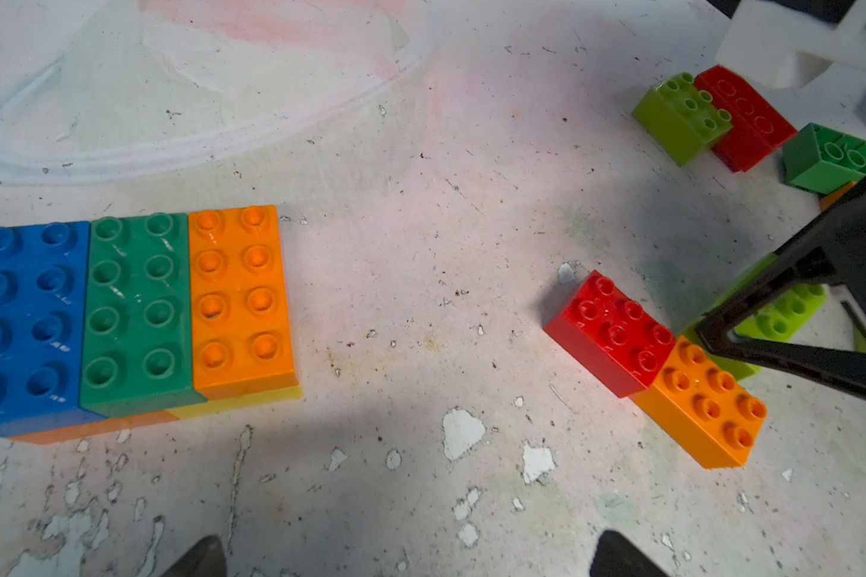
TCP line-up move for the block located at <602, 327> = right 8.6 cm, up 0.1 cm
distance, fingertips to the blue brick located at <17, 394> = 12.4 cm
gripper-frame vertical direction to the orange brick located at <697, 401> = down
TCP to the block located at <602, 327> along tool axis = 9.3 cm
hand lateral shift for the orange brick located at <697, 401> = right 12.4 cm
